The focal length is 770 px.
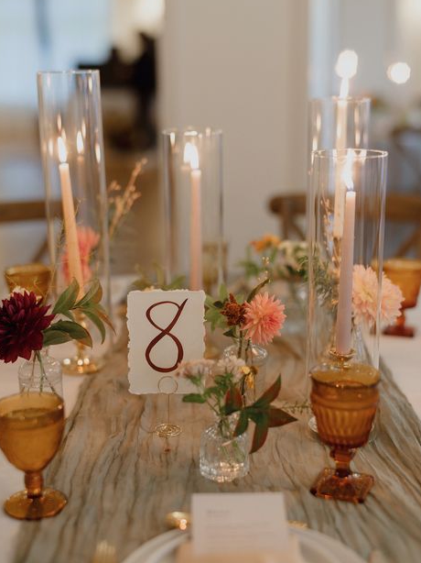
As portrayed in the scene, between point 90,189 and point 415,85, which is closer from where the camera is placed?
point 90,189

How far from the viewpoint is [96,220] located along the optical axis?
1.56m

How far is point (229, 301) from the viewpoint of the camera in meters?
1.12

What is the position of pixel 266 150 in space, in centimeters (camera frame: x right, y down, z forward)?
(25, -57, 339)

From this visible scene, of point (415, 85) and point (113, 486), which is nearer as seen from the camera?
point (113, 486)

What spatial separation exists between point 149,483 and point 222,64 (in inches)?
99.5

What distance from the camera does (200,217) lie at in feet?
4.77

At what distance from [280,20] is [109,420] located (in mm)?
2451

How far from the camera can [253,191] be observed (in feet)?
11.1

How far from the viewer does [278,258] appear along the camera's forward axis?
5.65ft

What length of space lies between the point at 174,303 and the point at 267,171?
2.36m

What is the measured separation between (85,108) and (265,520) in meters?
0.94

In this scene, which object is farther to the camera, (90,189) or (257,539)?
(90,189)

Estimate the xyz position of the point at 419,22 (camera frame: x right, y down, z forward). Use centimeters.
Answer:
(236, -291, 870)

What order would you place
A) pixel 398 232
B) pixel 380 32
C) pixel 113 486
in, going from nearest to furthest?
1. pixel 113 486
2. pixel 398 232
3. pixel 380 32

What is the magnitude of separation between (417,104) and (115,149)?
3199 millimetres

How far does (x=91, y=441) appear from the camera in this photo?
1.13 meters

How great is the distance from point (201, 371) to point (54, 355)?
2.06 feet

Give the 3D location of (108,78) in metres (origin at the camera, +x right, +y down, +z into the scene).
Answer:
(-1.01, -2.00, 7.64)

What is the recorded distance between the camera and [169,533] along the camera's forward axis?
0.87 m

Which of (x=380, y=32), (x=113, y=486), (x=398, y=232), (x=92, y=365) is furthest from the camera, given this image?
(x=380, y=32)

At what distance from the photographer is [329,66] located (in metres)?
7.65

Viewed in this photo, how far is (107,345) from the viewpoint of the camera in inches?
61.0
